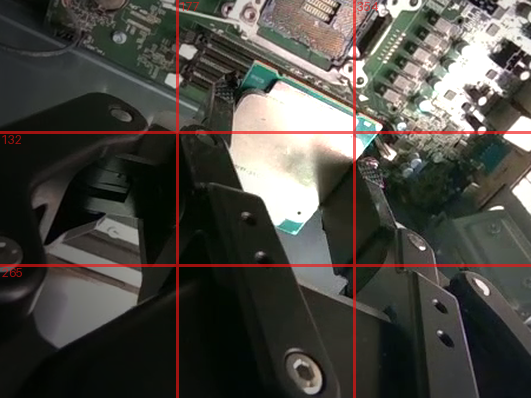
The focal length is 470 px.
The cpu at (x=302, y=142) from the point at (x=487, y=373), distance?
8.3 centimeters

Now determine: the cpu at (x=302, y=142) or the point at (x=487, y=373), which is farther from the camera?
The cpu at (x=302, y=142), by depth.

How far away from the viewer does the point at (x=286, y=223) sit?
That's 16.3 centimeters.

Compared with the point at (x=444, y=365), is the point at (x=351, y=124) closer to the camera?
no

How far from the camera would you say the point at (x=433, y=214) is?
Approximately 35.7 centimeters.

